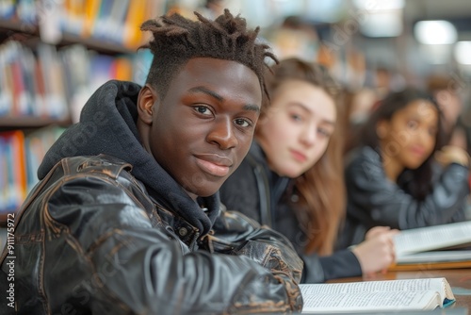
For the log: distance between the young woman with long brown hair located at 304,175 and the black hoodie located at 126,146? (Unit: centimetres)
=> Roughly 80.1 centimetres in a straight line.
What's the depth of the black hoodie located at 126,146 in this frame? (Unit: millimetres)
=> Around 1201 millimetres.
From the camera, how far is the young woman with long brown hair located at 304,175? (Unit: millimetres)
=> Close to 1951 millimetres.
